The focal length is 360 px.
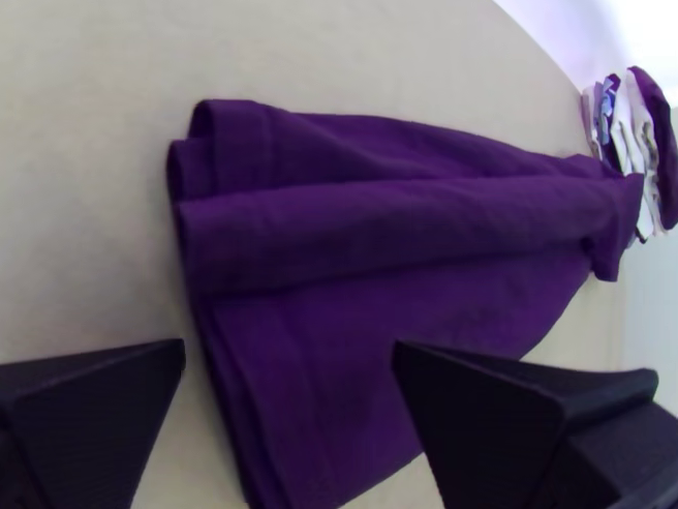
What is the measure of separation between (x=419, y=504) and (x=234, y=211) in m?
0.204

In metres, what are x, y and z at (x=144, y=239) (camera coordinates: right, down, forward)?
(-0.065, -0.005, 0.107)

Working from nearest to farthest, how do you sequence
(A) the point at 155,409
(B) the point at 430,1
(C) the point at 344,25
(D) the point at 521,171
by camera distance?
1. (A) the point at 155,409
2. (C) the point at 344,25
3. (D) the point at 521,171
4. (B) the point at 430,1

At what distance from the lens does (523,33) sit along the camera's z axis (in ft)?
1.280

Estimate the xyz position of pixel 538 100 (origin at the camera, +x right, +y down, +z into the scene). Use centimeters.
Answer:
(25.1, -18.4, 35.8)

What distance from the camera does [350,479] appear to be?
119 mm

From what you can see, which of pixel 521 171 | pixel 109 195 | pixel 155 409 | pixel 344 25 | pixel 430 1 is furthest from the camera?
pixel 430 1

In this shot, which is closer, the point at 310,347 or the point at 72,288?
the point at 72,288

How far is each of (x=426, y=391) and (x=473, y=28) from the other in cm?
33.7

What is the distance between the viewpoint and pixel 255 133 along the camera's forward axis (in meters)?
0.108

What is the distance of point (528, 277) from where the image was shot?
218mm

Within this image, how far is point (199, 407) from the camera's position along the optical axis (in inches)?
4.37

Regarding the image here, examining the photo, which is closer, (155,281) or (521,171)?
(155,281)

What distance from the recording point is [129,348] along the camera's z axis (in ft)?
0.245

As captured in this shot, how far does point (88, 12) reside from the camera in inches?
3.67

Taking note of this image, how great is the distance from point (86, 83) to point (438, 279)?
0.170 meters

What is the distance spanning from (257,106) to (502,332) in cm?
17.7

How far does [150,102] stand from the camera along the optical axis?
110 mm

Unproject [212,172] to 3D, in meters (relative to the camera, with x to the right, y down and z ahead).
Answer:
(-0.039, -0.026, 0.105)

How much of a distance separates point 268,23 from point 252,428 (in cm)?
17.5

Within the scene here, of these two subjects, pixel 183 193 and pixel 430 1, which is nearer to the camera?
pixel 183 193

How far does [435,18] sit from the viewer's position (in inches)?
9.34

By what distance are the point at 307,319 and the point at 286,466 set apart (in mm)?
53
